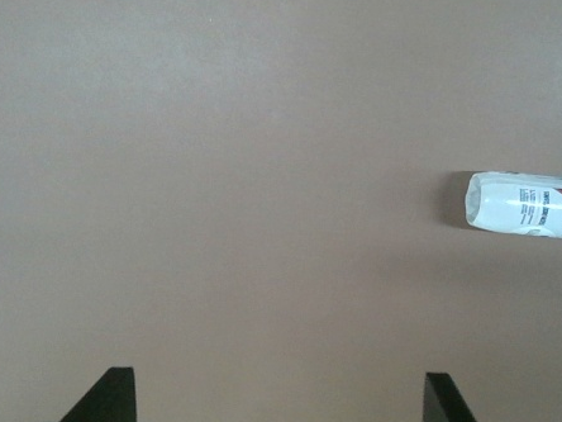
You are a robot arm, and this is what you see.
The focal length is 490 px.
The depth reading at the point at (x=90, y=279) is 685 millimetres.
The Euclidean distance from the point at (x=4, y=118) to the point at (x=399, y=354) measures 608 millimetres.
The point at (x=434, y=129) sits 603 millimetres from the camera.
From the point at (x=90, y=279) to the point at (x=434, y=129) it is 499 millimetres.
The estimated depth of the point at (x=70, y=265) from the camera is 683 millimetres.
